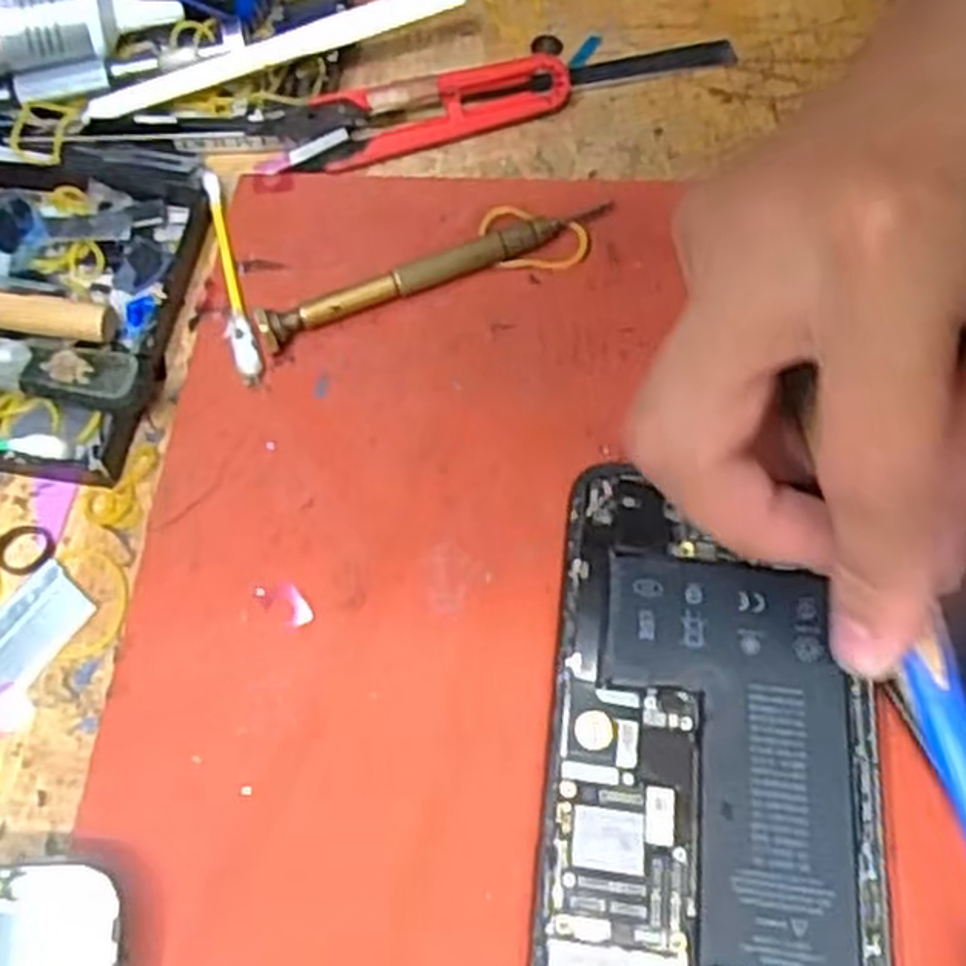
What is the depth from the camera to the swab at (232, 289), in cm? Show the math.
Edge pixels: (203, 172), (256, 384)
True size across the line of sight ≈ 6.4 cm
Size in the image = √((256 − 203)² + (384 − 172)²) = 219 px
Focal length ≈ 1060 px
Distance from the camera = focal length × true size / size in the image = 1060 × 6.4 / 219 = 31.0 cm
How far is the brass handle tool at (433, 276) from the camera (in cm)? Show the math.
Edge pixels: (261, 336), (611, 206)
True size across the line of sight ≈ 10.8 cm
Size in the image = √((611 − 261)² + (336 − 206)²) = 373 px
Distance from the camera = focal length × true size / size in the image = 1060 × 10.8 / 373 = 30.7 cm
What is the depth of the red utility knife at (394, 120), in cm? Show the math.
Edge pixels: (258, 166), (572, 93)
True size across the line of sight ≈ 10.2 cm
Size in the image = √((572 − 258)² + (166 − 93)²) = 322 px
Distance from the camera = focal length × true size / size in the image = 1060 × 10.2 / 322 = 33.6 cm
